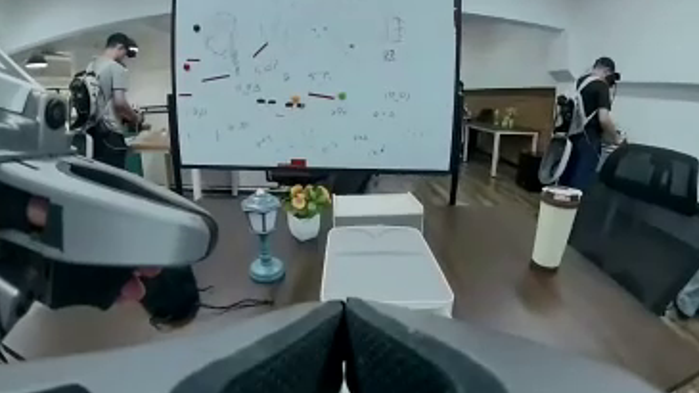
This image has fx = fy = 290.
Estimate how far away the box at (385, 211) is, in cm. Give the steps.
True size ≈ 23.5 cm
Edges: (334, 211), (422, 211)
Size in pixels = 422 − 334 = 88 px
Distance = focal length × true size ÷ size in pixels = 290 × 23.5 ÷ 88 = 77.4 cm
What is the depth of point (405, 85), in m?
1.08
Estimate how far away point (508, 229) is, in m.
0.79
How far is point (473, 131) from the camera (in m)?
4.90
